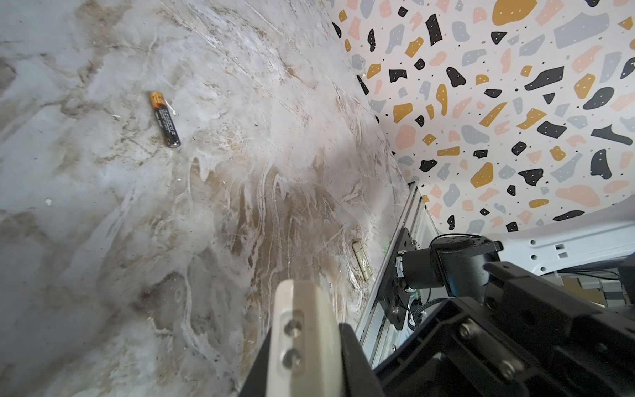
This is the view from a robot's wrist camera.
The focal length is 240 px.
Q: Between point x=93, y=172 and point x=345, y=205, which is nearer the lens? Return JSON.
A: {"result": "point x=93, y=172"}
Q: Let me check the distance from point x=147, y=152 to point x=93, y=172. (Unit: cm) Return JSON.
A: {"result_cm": 3.7}
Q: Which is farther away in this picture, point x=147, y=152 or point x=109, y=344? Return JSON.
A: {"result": "point x=147, y=152"}
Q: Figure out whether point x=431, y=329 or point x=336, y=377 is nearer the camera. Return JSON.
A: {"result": "point x=336, y=377"}
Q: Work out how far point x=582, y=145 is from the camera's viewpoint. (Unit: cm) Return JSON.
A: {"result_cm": 52.9}
